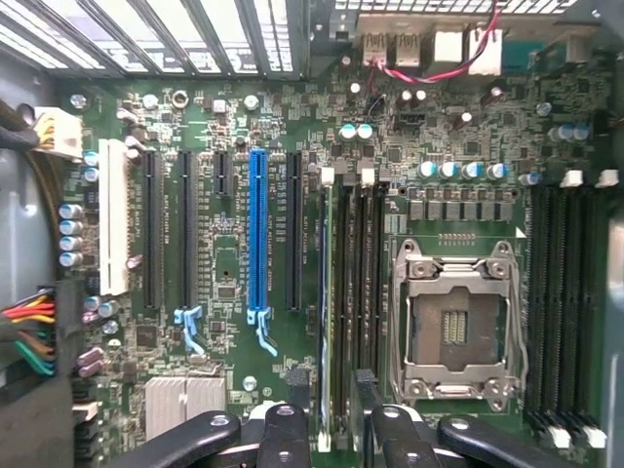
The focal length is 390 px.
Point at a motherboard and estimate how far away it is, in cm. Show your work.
Pixel: (280, 234)
Edges: (61, 261), (604, 261)
Span in pixels = 604 - 61 = 543 px
Actual span ≈ 32.0 cm
Depth = focal length · actual span / span in pixels = 390 · 32.0 / 543 = 23.0 cm
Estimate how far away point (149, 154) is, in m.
0.215
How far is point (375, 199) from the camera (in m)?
0.222
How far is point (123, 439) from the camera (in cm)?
23.0
